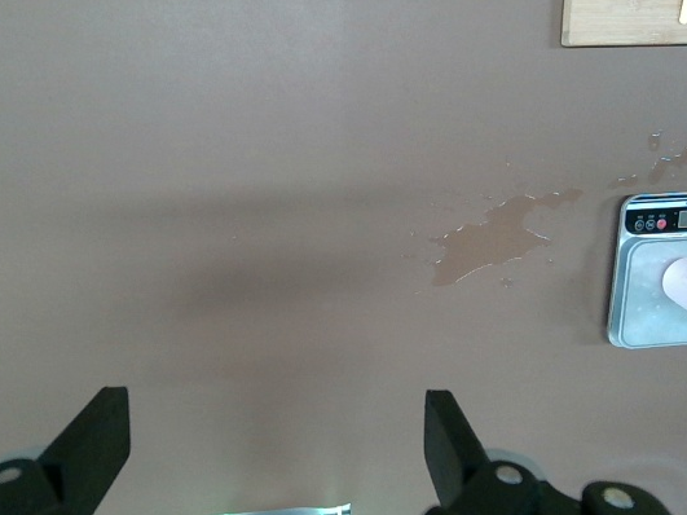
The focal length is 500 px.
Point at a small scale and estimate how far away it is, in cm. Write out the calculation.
Pixel: (666, 228)
Edges: (663, 194), (663, 346)
Size in pixels = 346 − 194 = 152 px
Actual size ≈ 19.7 cm
Distance from the camera = focal length × actual size ÷ size in pixels = 500 × 19.7 ÷ 152 = 64.8 cm
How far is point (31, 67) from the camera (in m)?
0.525
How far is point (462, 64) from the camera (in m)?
0.567
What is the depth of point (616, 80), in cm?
58.9
